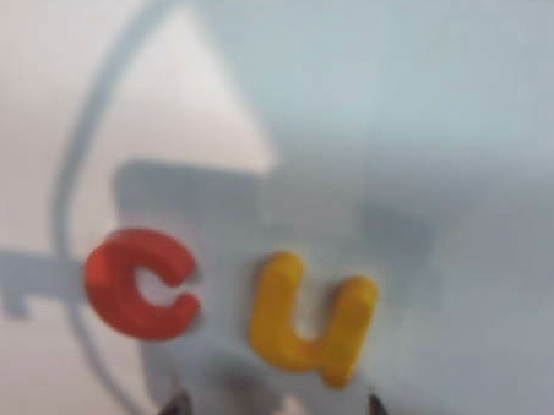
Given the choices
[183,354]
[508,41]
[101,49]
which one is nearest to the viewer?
[508,41]

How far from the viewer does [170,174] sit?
10.5cm

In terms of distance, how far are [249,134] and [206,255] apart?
2.8cm

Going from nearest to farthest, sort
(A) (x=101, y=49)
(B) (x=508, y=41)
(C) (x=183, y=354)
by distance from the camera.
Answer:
(B) (x=508, y=41), (A) (x=101, y=49), (C) (x=183, y=354)

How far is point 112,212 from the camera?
11.3 centimetres

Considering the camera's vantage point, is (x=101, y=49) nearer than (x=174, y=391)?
Yes

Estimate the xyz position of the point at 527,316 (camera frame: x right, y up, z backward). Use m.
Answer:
(0.044, -0.019, -0.096)

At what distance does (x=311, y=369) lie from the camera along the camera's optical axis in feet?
0.368

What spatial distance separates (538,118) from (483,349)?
0.045 m

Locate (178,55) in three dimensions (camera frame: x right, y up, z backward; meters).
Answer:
(-0.016, 0.025, -0.094)

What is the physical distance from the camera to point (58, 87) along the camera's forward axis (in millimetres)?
104

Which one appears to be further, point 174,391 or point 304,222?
point 174,391

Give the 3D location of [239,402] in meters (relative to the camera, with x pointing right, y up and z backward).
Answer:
(-0.008, -0.043, -0.126)

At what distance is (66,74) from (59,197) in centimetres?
2.6

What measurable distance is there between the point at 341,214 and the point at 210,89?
3.1 centimetres

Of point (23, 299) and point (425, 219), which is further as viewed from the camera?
point (23, 299)

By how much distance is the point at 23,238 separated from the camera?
0.404ft

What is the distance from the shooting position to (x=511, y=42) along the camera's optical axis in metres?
0.078

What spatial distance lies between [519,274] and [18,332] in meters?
0.111

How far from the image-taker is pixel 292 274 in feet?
0.340

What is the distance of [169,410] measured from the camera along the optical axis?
0.092 metres

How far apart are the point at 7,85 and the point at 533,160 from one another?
9.3 cm

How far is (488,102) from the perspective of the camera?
0.270 ft
